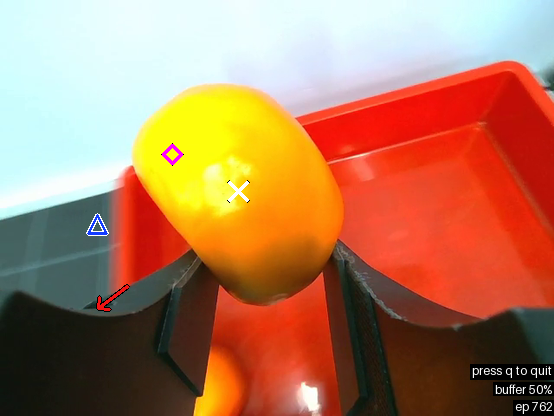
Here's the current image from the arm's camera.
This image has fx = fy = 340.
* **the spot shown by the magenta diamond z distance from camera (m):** 0.095
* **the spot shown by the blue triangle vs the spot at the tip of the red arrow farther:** spot shown by the blue triangle
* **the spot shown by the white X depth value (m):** 0.094
